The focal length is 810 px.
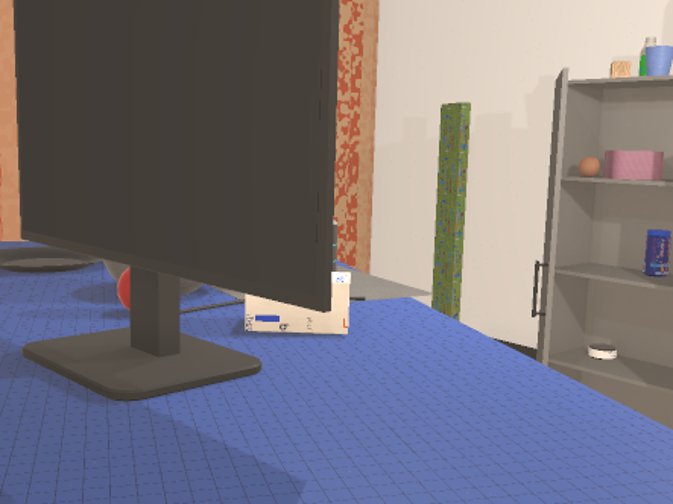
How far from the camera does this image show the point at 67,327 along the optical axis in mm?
960

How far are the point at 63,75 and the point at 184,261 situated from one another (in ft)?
0.97

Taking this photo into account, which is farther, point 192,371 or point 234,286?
point 192,371

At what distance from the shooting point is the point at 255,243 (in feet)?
2.16

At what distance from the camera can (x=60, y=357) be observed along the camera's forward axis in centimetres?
78.9

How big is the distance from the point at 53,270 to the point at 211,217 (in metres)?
0.74

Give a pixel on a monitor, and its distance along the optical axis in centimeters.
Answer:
[180, 122], 72.5 centimeters

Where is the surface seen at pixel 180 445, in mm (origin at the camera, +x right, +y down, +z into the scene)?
(-117, 145, 596)

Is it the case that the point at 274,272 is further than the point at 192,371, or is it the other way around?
the point at 192,371

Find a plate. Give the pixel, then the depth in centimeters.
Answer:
(35, 258), 146.8 centimeters

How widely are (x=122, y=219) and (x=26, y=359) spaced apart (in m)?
0.17

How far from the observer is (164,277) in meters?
0.80

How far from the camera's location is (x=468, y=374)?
811 millimetres

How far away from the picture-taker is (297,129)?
0.61 m

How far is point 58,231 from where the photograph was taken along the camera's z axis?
0.92 metres

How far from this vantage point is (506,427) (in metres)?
0.66

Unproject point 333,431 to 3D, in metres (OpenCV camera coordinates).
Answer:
(-0.003, 0.143, 0.635)

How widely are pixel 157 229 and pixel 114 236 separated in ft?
0.27
